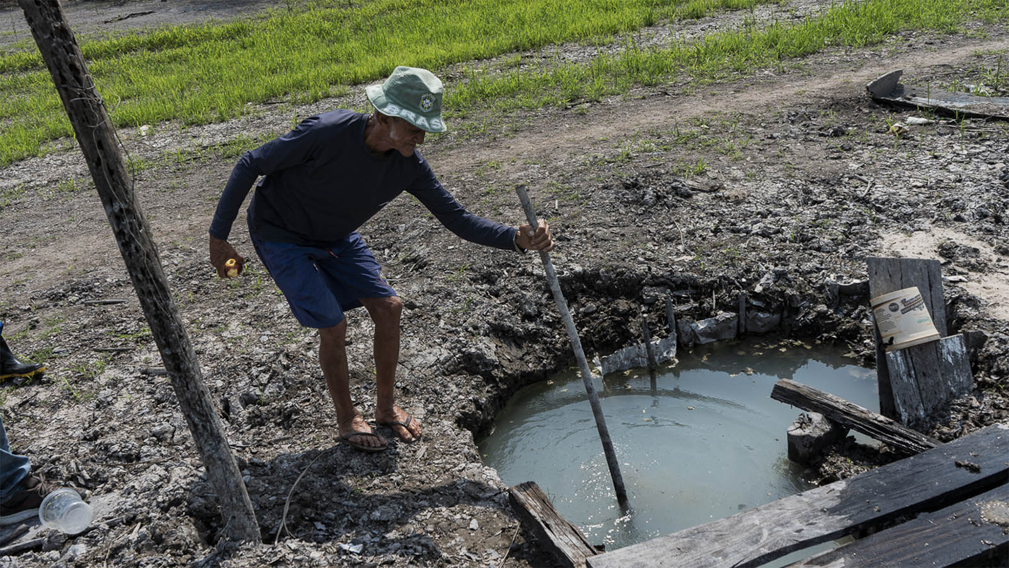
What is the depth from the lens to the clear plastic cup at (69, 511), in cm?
323.8
